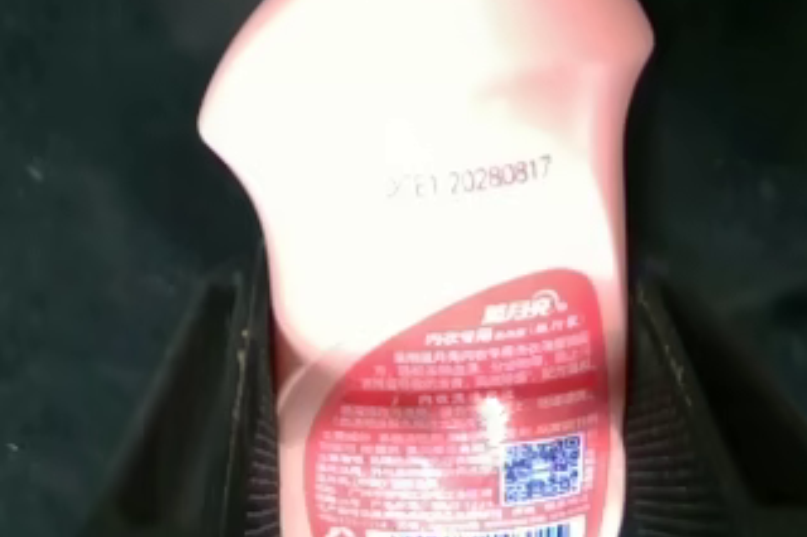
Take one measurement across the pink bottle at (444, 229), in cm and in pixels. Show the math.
Real size ≈ 4.2 cm
Edge pixels: (266, 229), (624, 229)
Size in the image = 624 - 266 = 358 px
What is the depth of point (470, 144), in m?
0.084
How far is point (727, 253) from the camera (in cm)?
11.7
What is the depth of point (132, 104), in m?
0.099
